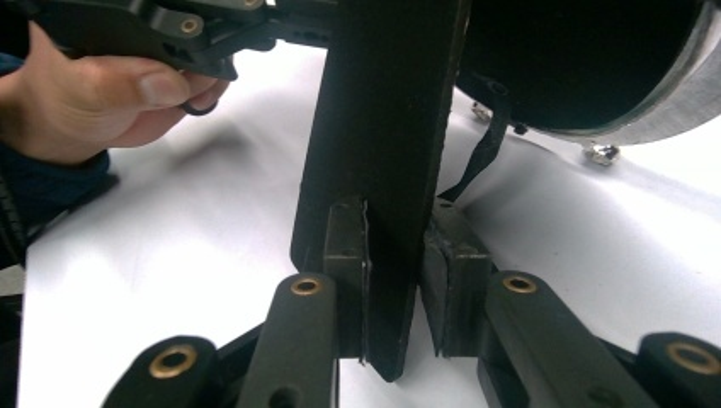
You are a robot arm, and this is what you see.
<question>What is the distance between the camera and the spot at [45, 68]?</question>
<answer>about 0.161 m</answer>
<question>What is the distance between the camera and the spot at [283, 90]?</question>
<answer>about 0.266 m</answer>
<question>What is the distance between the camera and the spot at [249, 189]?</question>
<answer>about 0.211 m</answer>
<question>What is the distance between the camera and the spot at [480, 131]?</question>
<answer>about 0.184 m</answer>
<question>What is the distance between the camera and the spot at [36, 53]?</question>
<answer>about 0.161 m</answer>
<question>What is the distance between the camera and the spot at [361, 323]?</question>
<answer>about 0.073 m</answer>
